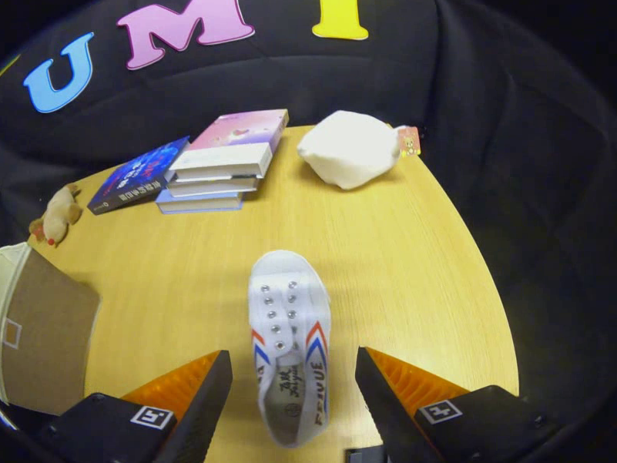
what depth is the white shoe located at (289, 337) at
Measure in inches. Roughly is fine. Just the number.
8
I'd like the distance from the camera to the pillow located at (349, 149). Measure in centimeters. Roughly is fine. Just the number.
36
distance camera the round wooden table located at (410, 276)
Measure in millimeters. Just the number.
297
